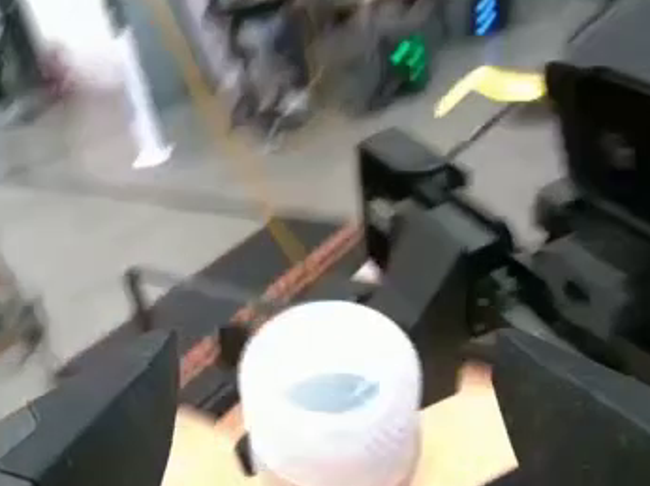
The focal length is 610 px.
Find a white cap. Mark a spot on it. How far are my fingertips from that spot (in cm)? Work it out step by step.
Where the fingertips would meet: at (335, 365), depth ≈ 11.0 cm
White cap: at (331, 363), depth ≈ 10.4 cm
Ahead = object depth - fingertip depth = 10.4 - 11.0 = -0.6 cm
Right of the fingertips ≈ -0.1 cm
Down from the fingertips ≈ -0.1 cm
Straight-line distance = √(ahead² + right² + down²) = √((-0.6)² + (-0.1)² + (-0.1)²) = 0.6 cm
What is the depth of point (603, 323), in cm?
13.8
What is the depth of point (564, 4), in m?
5.182
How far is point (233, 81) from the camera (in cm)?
463.1
